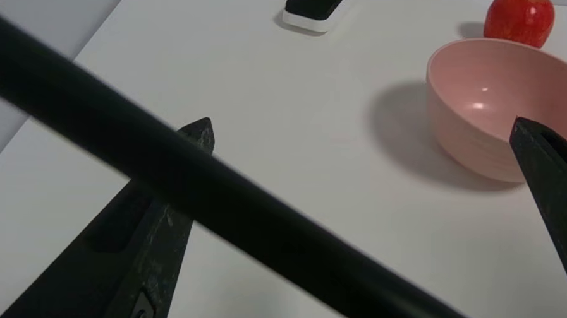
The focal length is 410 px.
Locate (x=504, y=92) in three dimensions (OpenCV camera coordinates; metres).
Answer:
(0.212, -0.064, 0.368)

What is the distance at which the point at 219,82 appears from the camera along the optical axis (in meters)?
0.420

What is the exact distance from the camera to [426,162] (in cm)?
34.5

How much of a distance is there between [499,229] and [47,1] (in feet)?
1.472

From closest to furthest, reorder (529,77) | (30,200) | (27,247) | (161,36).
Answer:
(27,247)
(30,200)
(529,77)
(161,36)

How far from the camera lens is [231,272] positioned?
0.278 meters

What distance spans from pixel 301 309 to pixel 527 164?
18.8 centimetres

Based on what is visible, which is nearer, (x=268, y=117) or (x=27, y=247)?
(x=27, y=247)

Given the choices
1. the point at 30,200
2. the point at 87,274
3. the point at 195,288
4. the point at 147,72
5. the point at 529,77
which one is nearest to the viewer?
the point at 87,274

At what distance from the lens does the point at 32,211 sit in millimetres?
315

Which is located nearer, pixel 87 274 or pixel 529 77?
pixel 87 274

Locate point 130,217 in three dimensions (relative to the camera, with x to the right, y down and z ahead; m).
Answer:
(-0.030, 0.011, 0.084)

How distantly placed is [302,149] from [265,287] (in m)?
0.128

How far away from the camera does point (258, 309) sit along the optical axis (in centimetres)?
26.1

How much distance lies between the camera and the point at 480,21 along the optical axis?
52.4 cm

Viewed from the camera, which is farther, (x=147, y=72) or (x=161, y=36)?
(x=161, y=36)

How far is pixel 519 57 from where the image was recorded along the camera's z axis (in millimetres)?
352

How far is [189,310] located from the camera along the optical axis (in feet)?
0.856

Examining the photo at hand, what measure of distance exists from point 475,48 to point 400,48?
0.418 ft

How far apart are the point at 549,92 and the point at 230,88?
0.304 metres

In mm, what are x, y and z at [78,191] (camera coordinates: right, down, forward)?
(-153, 24, 327)

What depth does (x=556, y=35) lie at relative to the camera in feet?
1.651

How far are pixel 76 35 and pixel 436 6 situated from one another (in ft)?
1.497
